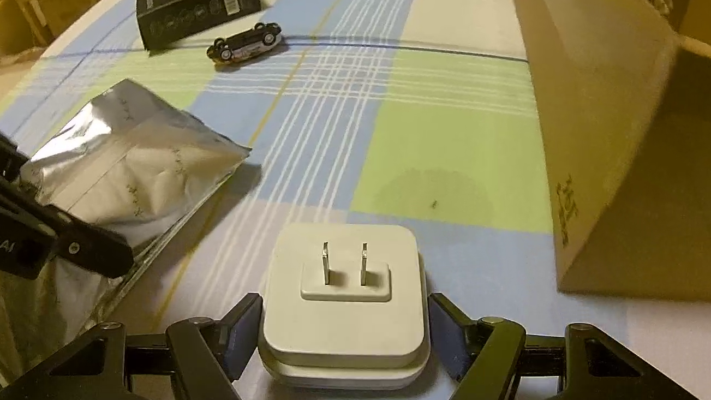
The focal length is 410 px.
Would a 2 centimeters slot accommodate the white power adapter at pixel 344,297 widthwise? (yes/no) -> No.
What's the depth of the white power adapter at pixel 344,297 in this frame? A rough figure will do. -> 0.13 meters.
